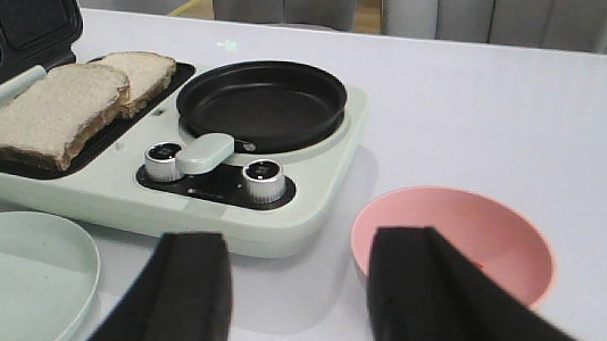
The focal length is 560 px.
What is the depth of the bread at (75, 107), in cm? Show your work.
Physical size ≈ 13.2 cm
Opposite edges: (4, 159), (123, 73)
Size in the image = √((123 − 4)² + (159 − 73)²) = 147 px
Depth = focal length × physical size ÷ size in the image = 560 × 13.2 ÷ 147 = 50.3 cm
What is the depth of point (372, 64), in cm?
80.1
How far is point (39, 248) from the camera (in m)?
0.460
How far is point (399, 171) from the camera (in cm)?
56.1
